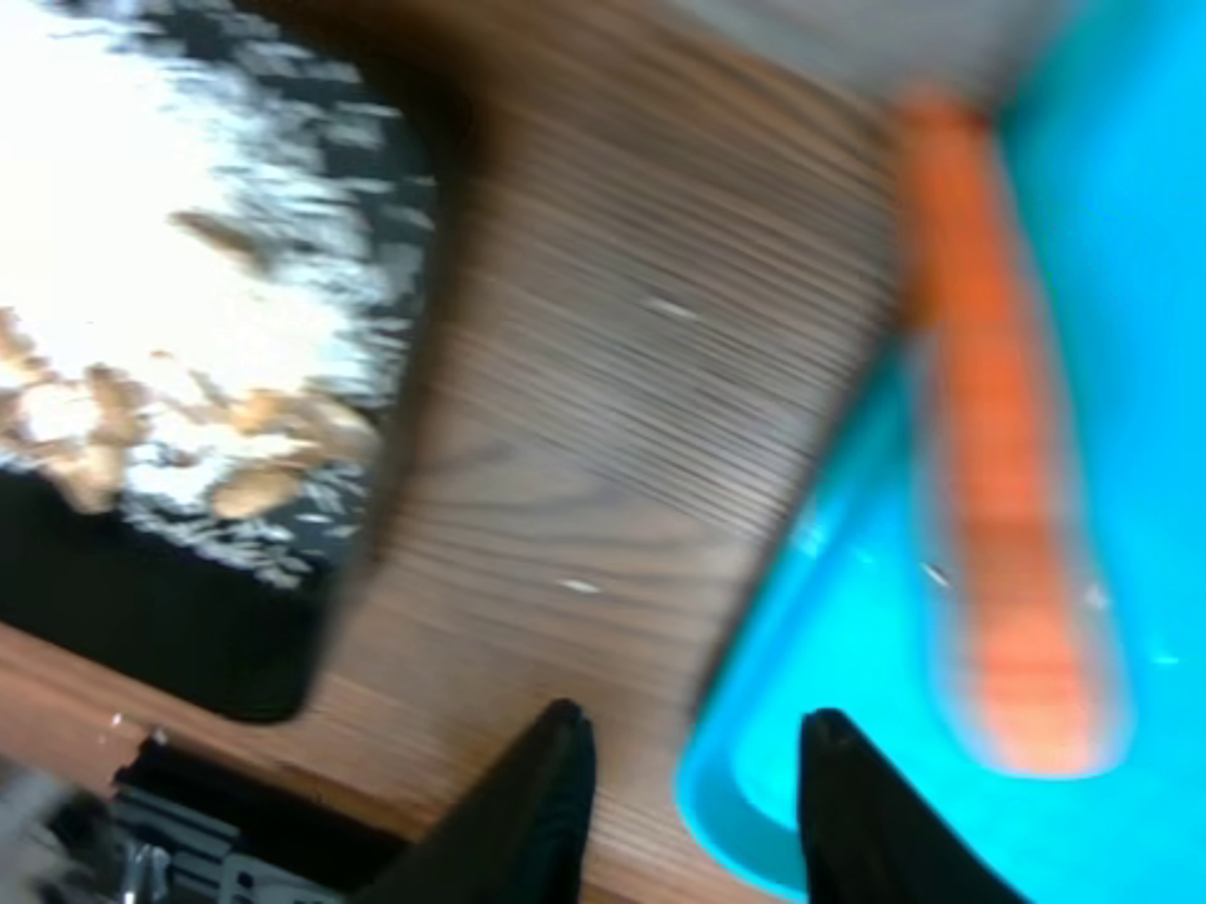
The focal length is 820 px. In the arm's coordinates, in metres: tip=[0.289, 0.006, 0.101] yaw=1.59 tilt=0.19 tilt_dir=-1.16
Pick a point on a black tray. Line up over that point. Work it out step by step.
Black tray: at (79, 578)
Going straight down, the gripper lands at: (777, 367)
Offset right in the image ≈ -0.201 m
Offset up in the image ≈ -0.077 m
Image right, in the arm's axes = (cos(yaw), sin(yaw)) = (cos(1.59), sin(1.59)) = (-0.019, 1.000)
Image up, in the arm's axes = (-sin(yaw), cos(yaw)) = (-1.000, -0.019)
Move = offset right × image right + offset up × image up = -0.201 × (-0.019, 1.000) + (-0.077) × (-1.000, -0.019) = (0.081, -0.200) m
Goal = tip + move = (0.289, 0.006) + (0.081, -0.200) = (0.370, -0.194) m
Distance to move = √(0.081² + (-0.200)²) = 0.216 m
Lined up before moving (within 0.02 m)? 0.216 ≥ 0.02, so no
